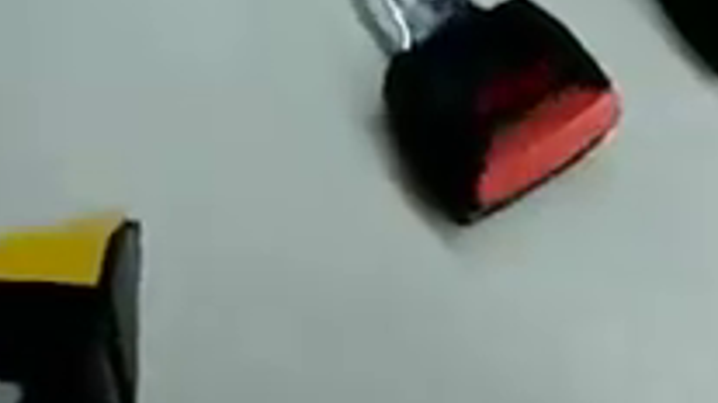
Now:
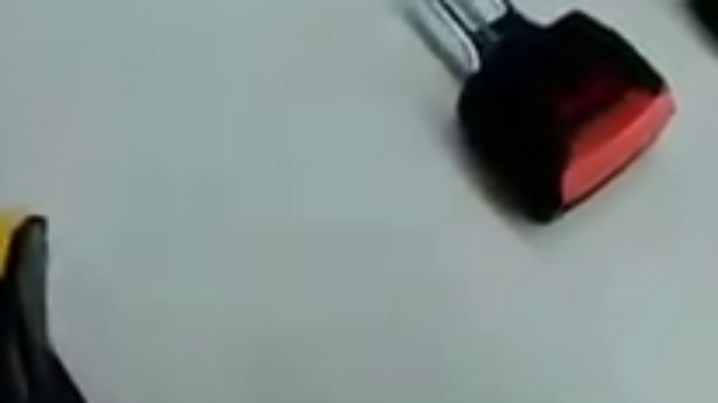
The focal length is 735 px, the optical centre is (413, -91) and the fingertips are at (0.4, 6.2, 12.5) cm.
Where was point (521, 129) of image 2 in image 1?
[436, 121]
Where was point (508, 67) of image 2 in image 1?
[439, 50]
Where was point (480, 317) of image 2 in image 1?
[390, 318]
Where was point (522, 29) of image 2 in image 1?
[462, 10]
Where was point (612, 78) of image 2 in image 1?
[552, 71]
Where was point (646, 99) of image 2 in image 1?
[588, 97]
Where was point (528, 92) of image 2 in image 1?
[457, 80]
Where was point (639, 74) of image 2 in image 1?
[582, 70]
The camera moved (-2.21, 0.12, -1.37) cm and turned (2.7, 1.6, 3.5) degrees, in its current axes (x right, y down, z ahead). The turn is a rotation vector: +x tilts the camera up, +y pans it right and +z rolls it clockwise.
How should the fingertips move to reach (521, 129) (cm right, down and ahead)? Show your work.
Match in image 1: (436, 121)
Lens distortion: small
With the camera's turn undone = (436, 121) rotated by (-2.7, -1.6, -3.5) degrees = (430, 158)
Shift in x = 430 - 521 = -91 px
Pixels from centre = 430 - 413 = 17 px
Depth = (focal length * move right - pixels from centre * move ahead) / shift = (735 * (-2.21) - 17 * (-1.37)) / (-91) = (-1624.35 - (-23.29)) / (-91) = -1601.06 / (-91) = 17.6 cm
Right of the camera ≈ 2.7 cm
Down from the camera ≈ 5.5 cm
From the fingertips = (right, down, depth) - fingertips = (2.7, 5.5, 17.6) - (0.4, 6.2, 12.5) = (2.3, -0.7, 5.1) cm
Between the fingers? no
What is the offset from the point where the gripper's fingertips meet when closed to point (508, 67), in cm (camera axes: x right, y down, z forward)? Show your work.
Match in image 1: (439, 50)
Lens distortion: small
With the camera's turn undone = (439, 50) rotated by (-2.7, -1.6, -3.5) degrees = (428, 85)
Shift in x = 428 - 508 = -80 px
Pixels from centre = 428 - 413 = 15 px
Depth = (focal length * move right - pixels from centre * move ahead) / shift = (735 * (-2.21) - 15 * (-1.37)) / (-80) = (-1624.35 - (-20.55)) / (-80) = -1603.8 / (-80) = 20.0 cm
Right of the camera = (x - centre x) * depth / focal length = (508 - 413) * 20.0 / 735 = 2.6 cm
Down from the camera = (y - centre y) * depth / focal length = (67 - (-91)) * 20.0 / 735 = 4.3 cm
From the fingertips = (right, down, depth) - fingertips = (2.6, 4.3, 20.0) - (0.4, 6.2, 12.5) = (2.2, -1.9, 7.5) cm
Between the fingers? no
